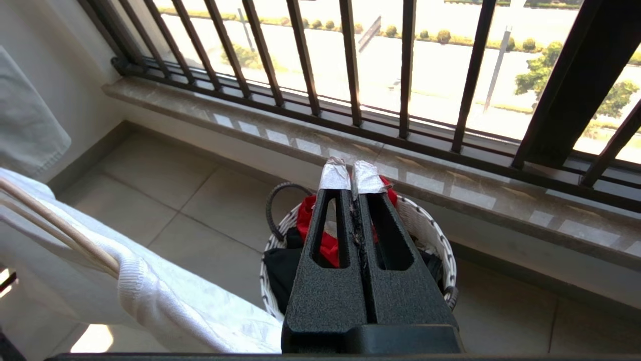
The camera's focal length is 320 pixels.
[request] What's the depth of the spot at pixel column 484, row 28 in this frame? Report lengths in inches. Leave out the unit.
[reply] 21.5
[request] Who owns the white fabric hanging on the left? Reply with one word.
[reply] Unknown
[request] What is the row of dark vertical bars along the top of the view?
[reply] It is a metal railing or window grille.
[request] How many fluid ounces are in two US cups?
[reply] Two US cups equal 16 US fluid ounces.
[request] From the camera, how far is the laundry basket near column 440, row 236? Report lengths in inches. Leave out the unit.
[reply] 25.7
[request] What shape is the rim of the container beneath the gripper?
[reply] Round
